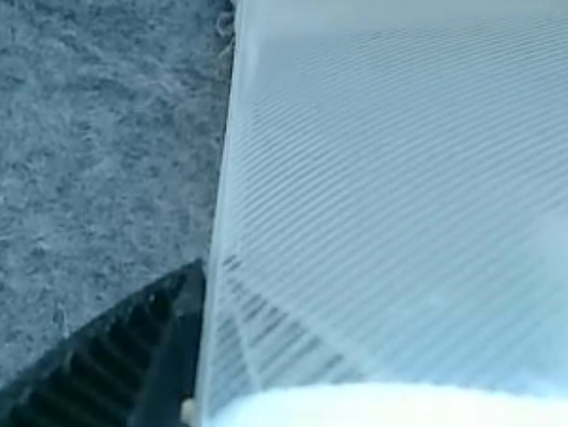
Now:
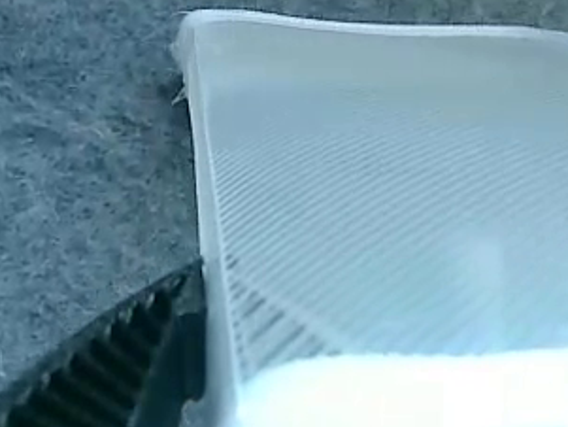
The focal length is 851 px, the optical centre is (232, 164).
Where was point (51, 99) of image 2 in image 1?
[118, 49]
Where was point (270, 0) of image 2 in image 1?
out of view
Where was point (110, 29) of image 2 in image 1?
out of view
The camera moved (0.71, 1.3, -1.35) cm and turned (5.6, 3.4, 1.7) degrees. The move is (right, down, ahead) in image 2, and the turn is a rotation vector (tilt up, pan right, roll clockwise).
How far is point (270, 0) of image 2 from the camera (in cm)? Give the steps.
Same point in image 1: out of view, so can't triangulate
Depth by eye ≈ 29.6 cm
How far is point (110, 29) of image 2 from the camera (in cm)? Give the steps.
Same point in image 1: out of view, so can't triangulate
Depth by eye ≈ 28.5 cm
